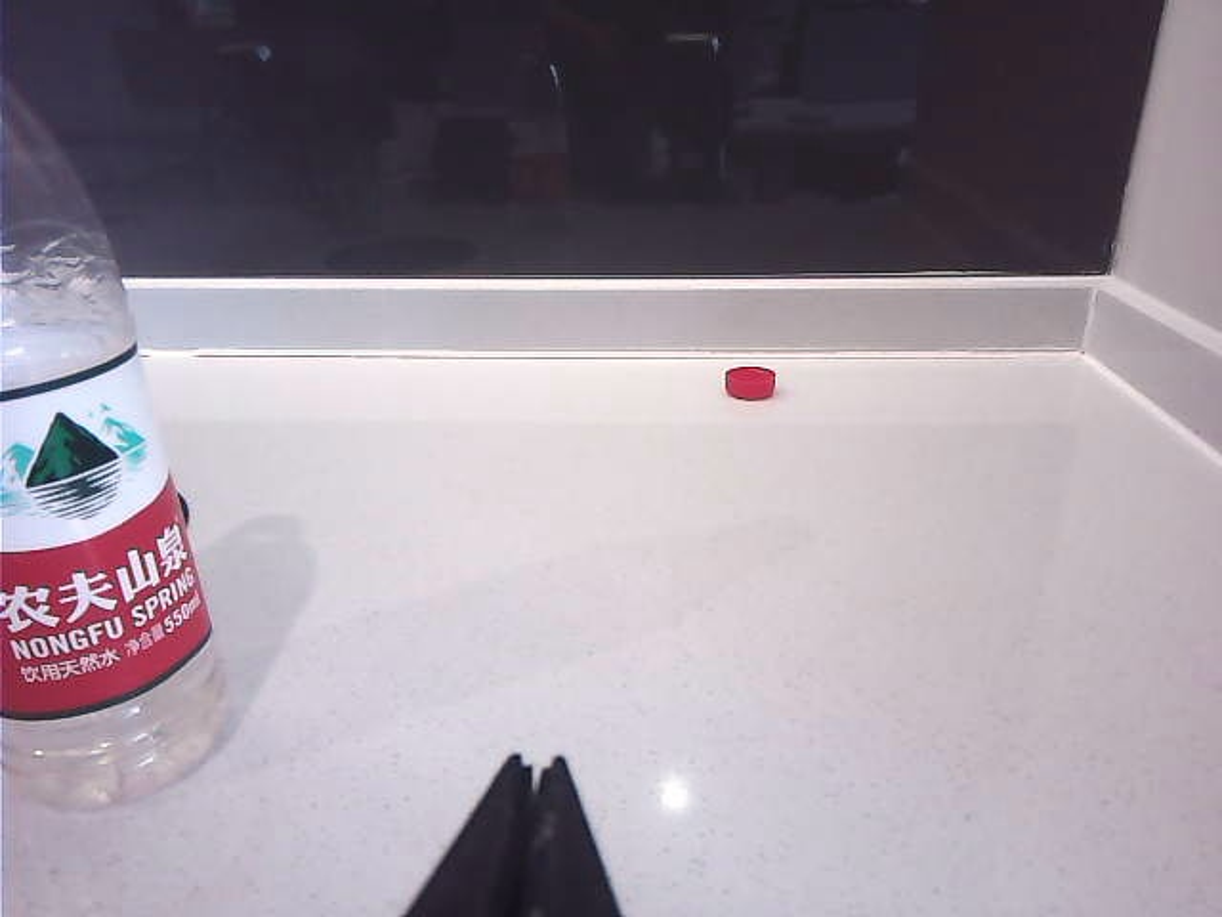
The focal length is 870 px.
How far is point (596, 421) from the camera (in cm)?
52.9
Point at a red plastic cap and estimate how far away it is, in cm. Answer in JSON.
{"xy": [753, 383], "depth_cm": 56.3}
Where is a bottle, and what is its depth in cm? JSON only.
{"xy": [111, 696], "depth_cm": 23.8}
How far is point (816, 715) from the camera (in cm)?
28.7
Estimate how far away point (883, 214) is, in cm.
61.9
